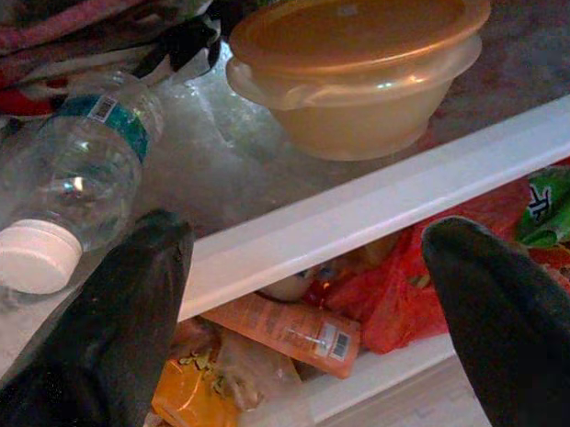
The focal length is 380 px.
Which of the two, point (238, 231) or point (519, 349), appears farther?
point (238, 231)

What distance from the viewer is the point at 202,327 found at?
1.041 ft

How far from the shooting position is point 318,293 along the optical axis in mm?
368

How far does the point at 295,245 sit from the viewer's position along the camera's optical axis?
180mm

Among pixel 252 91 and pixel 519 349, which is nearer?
pixel 519 349

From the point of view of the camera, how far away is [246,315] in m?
0.322

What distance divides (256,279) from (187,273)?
0.255 ft

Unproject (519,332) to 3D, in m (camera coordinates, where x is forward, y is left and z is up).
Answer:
(0.064, -0.040, -0.021)

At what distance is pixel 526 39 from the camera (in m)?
0.312

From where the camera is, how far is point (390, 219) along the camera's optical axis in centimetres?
18.3

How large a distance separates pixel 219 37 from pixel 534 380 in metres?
0.354

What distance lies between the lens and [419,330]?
13.56 inches

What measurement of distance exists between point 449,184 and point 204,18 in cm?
27.3

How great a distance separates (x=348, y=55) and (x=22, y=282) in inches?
6.05

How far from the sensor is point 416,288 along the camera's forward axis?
1.091 ft

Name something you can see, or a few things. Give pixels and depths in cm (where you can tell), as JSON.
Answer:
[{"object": "clear water bottle", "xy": [81, 185]}, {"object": "orange lidded bowl", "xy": [356, 74], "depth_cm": 16.0}]

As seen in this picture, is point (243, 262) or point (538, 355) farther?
point (243, 262)

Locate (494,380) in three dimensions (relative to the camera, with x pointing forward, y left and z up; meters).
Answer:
(0.071, -0.040, -0.032)
